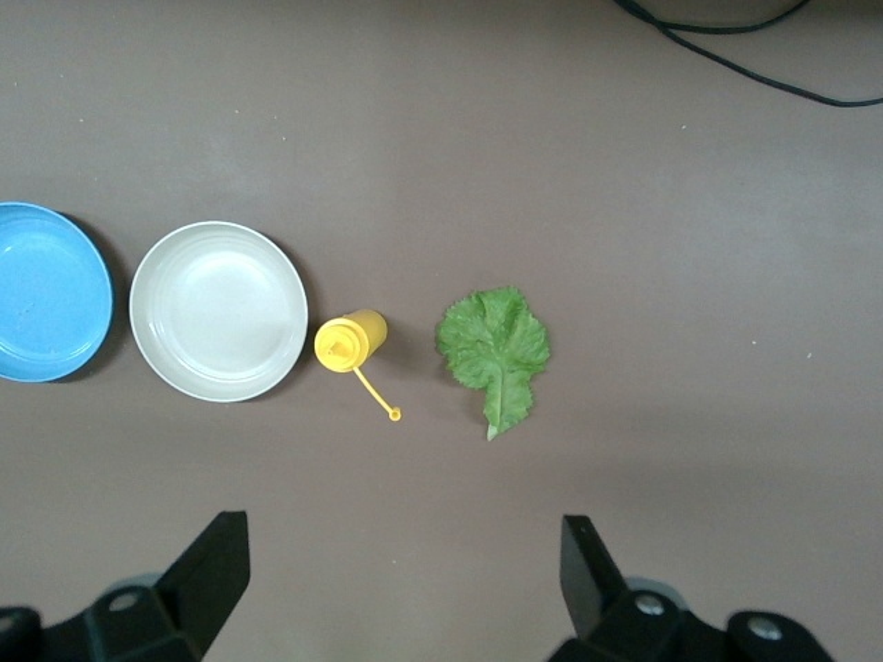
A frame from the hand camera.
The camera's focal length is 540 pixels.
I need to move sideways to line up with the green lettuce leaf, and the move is 0.07 metres to the right.
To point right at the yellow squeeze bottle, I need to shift 0.07 metres to the left and 0.02 metres up.
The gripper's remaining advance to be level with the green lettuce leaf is 0.43 metres.
